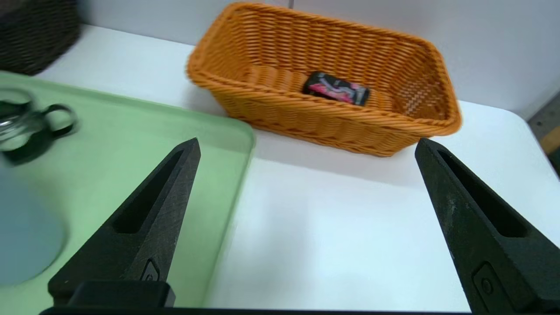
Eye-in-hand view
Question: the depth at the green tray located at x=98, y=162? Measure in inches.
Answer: 12.0 inches, roughly.

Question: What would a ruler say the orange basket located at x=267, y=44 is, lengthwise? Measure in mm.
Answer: 291 millimeters.

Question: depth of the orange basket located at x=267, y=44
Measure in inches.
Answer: I'd estimate 16.7 inches.

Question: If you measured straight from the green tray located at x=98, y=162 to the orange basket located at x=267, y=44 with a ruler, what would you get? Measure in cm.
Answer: ~27.6 centimeters

